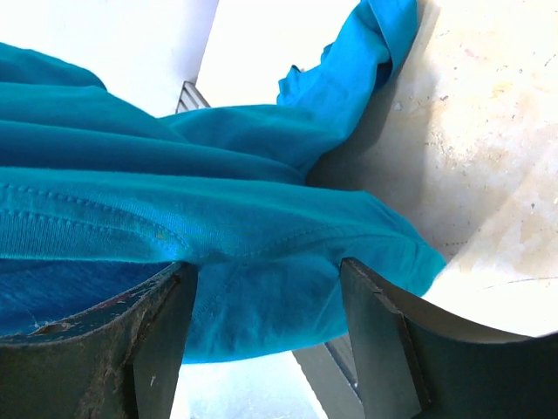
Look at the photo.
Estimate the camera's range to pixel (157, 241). Depth: 0.131 m.
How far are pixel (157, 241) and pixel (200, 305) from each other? Estimated: 0.043 m.
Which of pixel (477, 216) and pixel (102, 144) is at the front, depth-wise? That would be pixel (102, 144).
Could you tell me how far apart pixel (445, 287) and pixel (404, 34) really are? Around 0.212 m.
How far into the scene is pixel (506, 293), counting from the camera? Looks like 0.229 m.
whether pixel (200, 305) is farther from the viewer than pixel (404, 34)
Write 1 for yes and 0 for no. 0
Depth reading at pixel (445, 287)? Close to 0.262 m.
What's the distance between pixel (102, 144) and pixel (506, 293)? It's about 0.264 m.
